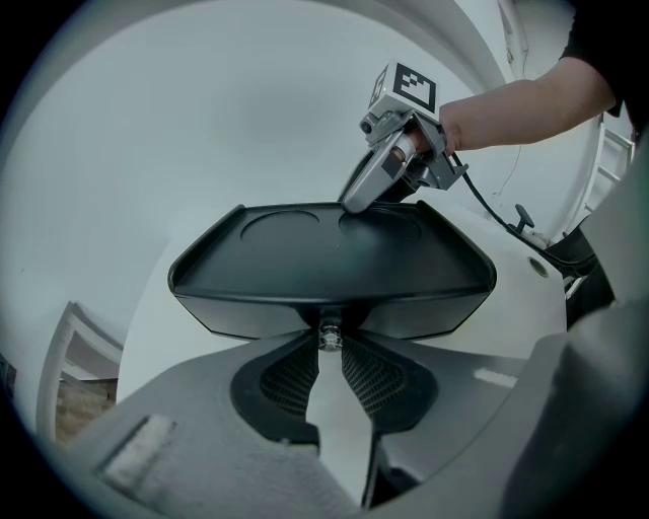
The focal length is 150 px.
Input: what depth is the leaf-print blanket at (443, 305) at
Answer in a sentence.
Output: I'd need a view that shows the leaf-print blanket, and this one doesn't.
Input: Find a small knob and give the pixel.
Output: (328, 336)
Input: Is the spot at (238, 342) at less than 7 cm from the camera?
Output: nope
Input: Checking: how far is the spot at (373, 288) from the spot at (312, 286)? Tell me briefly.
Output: 4.2 cm or so.
